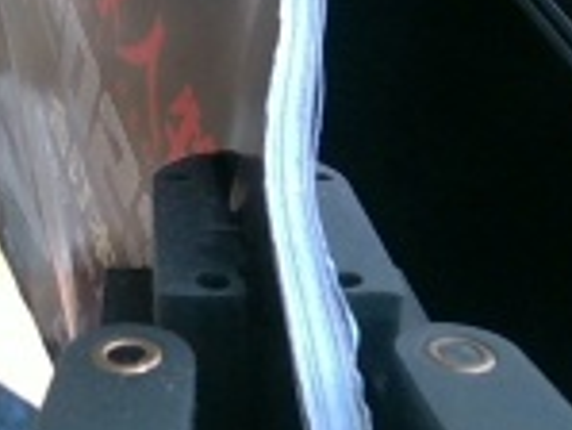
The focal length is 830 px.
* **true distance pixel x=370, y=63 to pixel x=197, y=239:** 138 centimetres
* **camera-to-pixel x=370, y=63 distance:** 143 centimetres
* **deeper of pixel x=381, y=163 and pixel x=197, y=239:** pixel x=381, y=163
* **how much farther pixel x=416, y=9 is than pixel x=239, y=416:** 131 centimetres
